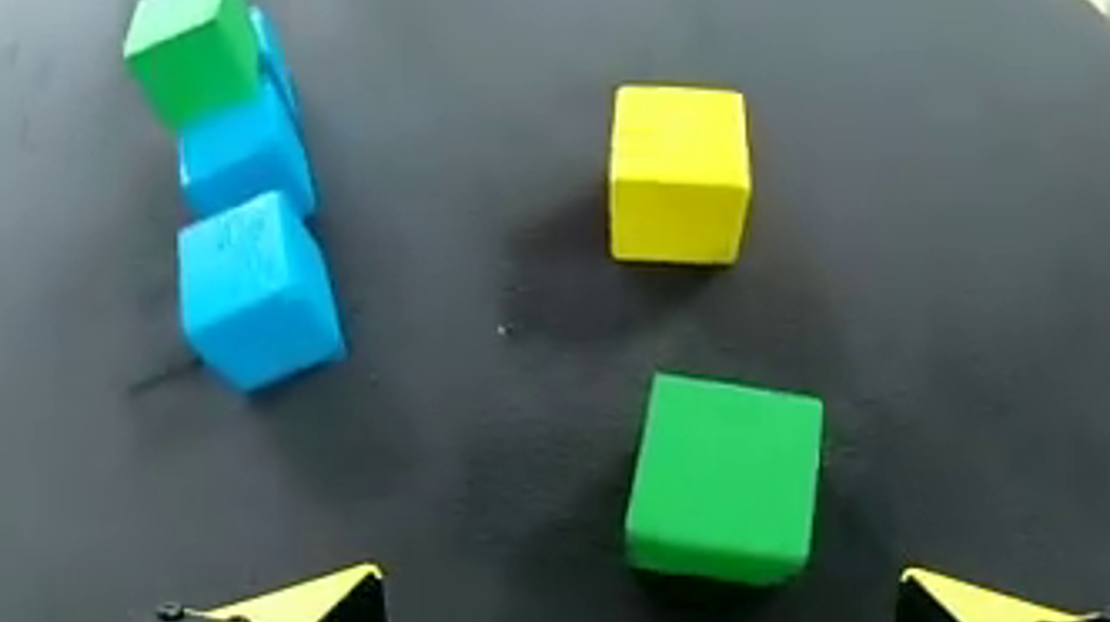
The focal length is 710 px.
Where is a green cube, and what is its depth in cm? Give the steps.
Position in the image: (727, 476)
Endpoints: (635, 470), (817, 496)
Span in the image = √((817 - 635)² + (496 - 470)²) = 184 px
True span ≈ 3.1 cm
Depth = focal length × true span / span in the image = 710 × 3.1 / 184 = 12.0 cm
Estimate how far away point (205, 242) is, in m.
0.139
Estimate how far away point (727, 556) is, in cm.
11.2
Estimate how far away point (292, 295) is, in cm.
13.6
